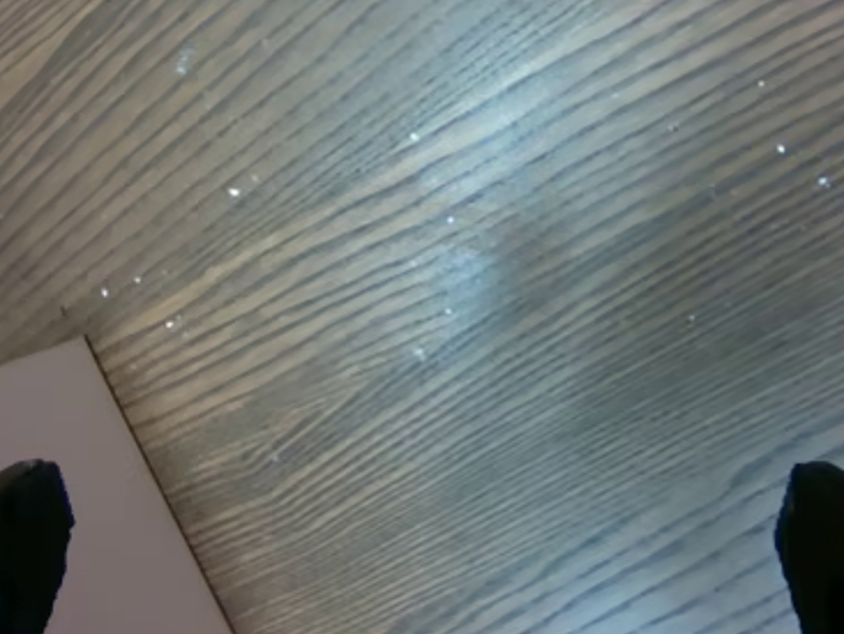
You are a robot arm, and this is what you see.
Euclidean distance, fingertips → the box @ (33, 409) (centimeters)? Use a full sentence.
The box sits 24.0 cm from the gripper's fingertips.

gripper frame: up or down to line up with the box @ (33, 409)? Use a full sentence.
Go down.

